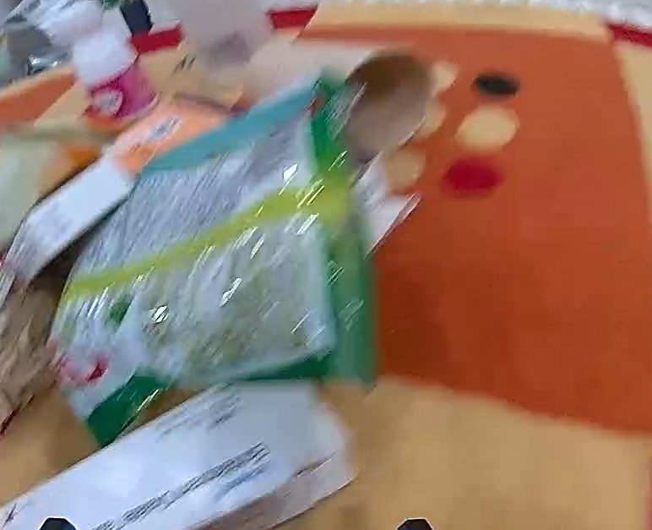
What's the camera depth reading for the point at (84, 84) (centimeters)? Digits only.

37.0

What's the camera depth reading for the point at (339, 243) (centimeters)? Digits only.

13.6

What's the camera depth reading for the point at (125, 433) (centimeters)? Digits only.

16.5

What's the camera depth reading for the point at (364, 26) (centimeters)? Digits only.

41.7

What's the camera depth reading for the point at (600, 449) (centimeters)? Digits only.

14.5

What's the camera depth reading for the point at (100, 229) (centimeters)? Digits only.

18.9

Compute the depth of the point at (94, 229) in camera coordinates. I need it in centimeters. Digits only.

19.1

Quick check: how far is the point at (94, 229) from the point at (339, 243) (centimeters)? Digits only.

10.8

